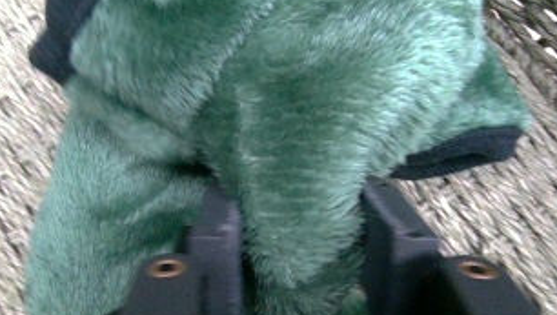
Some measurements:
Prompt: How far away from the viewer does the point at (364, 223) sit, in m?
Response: 0.090m

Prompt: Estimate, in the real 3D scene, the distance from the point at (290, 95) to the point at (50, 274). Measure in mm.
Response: 85mm

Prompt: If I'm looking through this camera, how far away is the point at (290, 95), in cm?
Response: 8.8cm

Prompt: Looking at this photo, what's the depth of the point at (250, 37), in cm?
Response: 9.0cm

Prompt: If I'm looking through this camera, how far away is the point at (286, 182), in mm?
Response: 88mm

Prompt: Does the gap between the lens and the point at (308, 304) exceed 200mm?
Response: no

